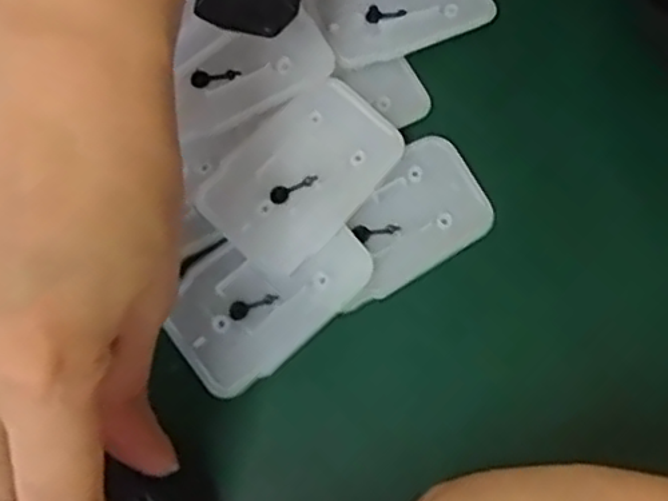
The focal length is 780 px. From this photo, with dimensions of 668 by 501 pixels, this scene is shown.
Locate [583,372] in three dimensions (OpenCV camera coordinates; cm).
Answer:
(9.0, 4.3, 27.7)

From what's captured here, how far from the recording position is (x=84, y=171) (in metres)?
0.188

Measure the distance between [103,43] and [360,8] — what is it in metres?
0.141

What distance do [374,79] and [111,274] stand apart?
14.5 centimetres

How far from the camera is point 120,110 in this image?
0.636 ft

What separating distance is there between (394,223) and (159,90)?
0.356 ft

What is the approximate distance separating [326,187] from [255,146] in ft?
0.096

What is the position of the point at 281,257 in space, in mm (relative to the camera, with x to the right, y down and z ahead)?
(-17, 2, 270)

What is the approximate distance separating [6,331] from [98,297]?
20 millimetres

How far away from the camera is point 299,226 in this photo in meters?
0.271

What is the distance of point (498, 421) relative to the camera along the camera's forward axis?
0.280 meters

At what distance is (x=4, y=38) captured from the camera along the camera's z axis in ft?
0.628

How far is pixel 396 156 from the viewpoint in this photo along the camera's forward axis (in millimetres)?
278

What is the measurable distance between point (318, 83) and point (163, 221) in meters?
0.105

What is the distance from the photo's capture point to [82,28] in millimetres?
188

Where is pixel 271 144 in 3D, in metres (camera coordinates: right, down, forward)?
(-0.022, -0.038, 0.278)

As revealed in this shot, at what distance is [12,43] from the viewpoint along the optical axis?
0.191m

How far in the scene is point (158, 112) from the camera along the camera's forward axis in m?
0.200
